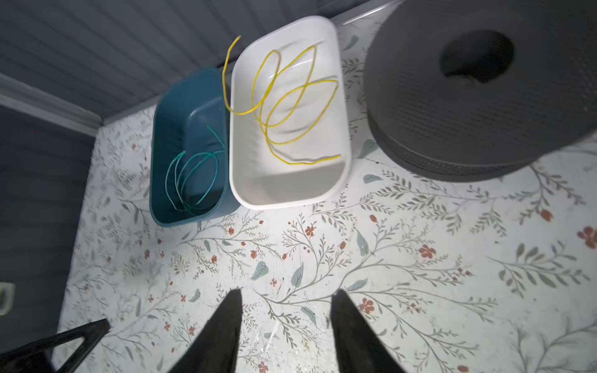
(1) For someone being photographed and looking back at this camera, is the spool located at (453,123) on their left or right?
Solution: left
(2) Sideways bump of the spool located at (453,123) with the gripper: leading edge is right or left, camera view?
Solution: right
